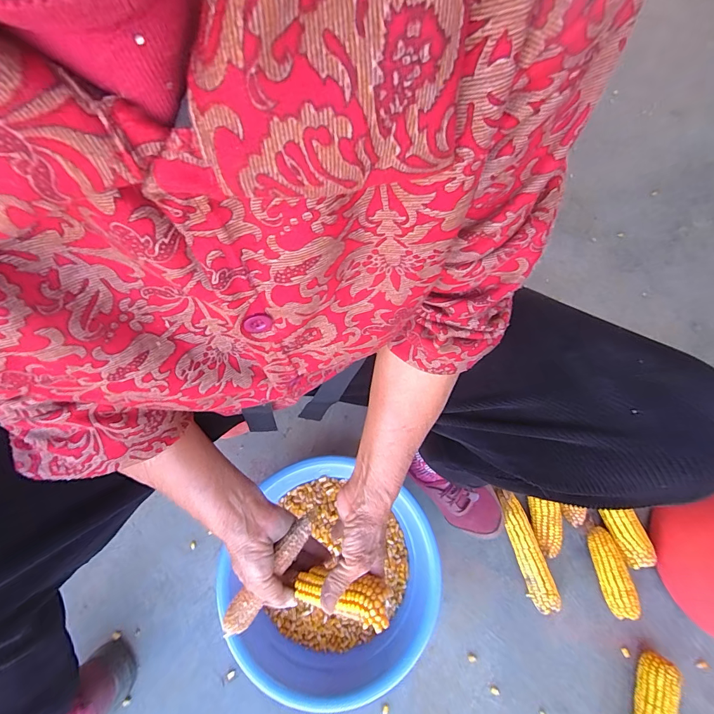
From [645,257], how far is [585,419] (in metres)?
0.82

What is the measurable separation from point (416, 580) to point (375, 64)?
61.9cm

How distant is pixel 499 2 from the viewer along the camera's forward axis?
0.11 m

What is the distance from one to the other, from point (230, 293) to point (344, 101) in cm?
10.3

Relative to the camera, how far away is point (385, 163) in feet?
0.41

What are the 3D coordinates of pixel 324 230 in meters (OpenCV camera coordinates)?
(-0.014, -0.055, 0.163)

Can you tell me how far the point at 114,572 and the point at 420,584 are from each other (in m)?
0.50

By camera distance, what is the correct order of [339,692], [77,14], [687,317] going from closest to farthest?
1. [77,14]
2. [339,692]
3. [687,317]

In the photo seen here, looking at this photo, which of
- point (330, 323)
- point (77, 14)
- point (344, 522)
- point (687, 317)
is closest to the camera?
point (77, 14)

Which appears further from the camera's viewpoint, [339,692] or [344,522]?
[339,692]

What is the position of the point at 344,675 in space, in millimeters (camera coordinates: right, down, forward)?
(-16, 420, 494)

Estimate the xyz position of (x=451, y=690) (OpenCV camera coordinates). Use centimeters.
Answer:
(14.5, 51.3, 57.5)

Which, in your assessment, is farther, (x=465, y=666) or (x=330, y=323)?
(x=465, y=666)

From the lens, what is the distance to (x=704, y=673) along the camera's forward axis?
1.932 ft

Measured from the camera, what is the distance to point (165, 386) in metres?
0.22

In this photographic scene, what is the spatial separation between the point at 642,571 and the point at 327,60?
2.802 feet

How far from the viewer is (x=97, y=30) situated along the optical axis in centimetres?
8.5

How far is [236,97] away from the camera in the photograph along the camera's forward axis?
10.0 cm

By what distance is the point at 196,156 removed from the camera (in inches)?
4.47

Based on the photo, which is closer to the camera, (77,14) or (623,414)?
(77,14)

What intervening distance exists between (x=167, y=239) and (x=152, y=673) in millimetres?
713

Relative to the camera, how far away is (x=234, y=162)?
11.1 cm

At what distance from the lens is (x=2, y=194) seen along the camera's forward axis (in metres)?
0.11
